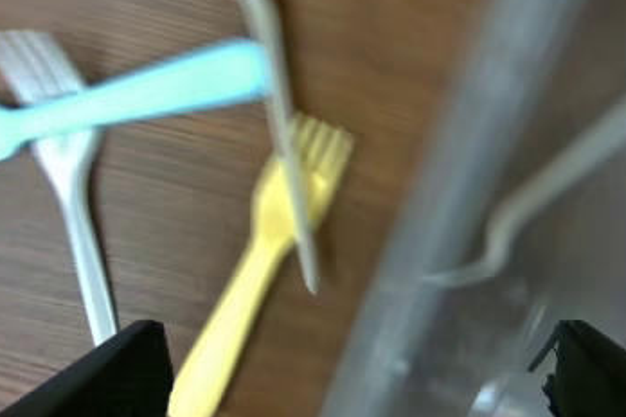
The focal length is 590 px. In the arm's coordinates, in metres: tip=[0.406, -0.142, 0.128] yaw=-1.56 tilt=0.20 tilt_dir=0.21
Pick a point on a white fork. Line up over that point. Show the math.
White fork: at (31, 60)
Spot straight below the gripper: (378, 138)
Gap right in the picture ≈ -0.134 m
Gap up in the picture ≈ 0.028 m
Picture right, in the arm's axes = (cos(yaw), sin(yaw)) = (cos(-1.56), sin(-1.56)) = (0.011, -1.000)
Picture up, in the arm's axes = (-sin(yaw), cos(yaw)) = (1.000, 0.011)
Move = gap right · picture right + gap up · picture up = -0.134 · (0.011, -1.000) + 0.028 · (1.000, 0.011) = (0.027, 0.134) m
Target = tip + move = (0.406, -0.142) + (0.027, 0.134) = (0.433, -0.008) m
Length of the move = √(0.027² + 0.134²) = 0.137 m
Already lined up (within 0.02 m)? 0.137 ≥ 0.02, so no
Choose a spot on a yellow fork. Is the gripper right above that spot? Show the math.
Yellow fork: at (322, 141)
Spot straight below the gripper: (378, 138)
Gap right in the picture ≈ -0.021 m
Gap up in the picture ≈ -0.002 m
Picture right, in the arm's axes = (cos(yaw), sin(yaw)) = (cos(-1.56), sin(-1.56)) = (0.011, -1.000)
Picture up, in the arm's axes = (-sin(yaw), cos(yaw)) = (1.000, 0.011)
Move = gap right · picture right + gap up · picture up = -0.021 · (0.011, -1.000) + (-0.002) · (1.000, 0.011) = (-0.002, 0.021) m
Target = tip + move = (0.406, -0.142) + (-0.002, 0.021) = (0.404, -0.121) m
Length of the move = √((-0.002)² + 0.021²) = 0.021 m
Lined up (within 0.02 m)? 0.021 ≥ 0.02, so no
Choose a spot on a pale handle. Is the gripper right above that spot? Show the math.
Pale handle: at (211, 362)
Spot straight below the gripper: (378, 138)
Gap right in the picture ≈ -0.070 m
Gap up in the picture ≈ -0.101 m
Picture right, in the arm's axes = (cos(yaw), sin(yaw)) = (cos(-1.56), sin(-1.56)) = (0.011, -1.000)
Picture up, in the arm's axes = (-sin(yaw), cos(yaw)) = (1.000, 0.011)
Move = gap right · picture right + gap up · picture up = -0.070 · (0.011, -1.000) + (-0.101) · (1.000, 0.011) = (-0.102, 0.069) m
Target = tip + move = (0.406, -0.142) + (-0.102, 0.069) = (0.304, -0.073) m
Length of the move = √((-0.102)² + 0.069²) = 0.123 m
Lined up (within 0.02 m)? 0.123 ≥ 0.02, so no
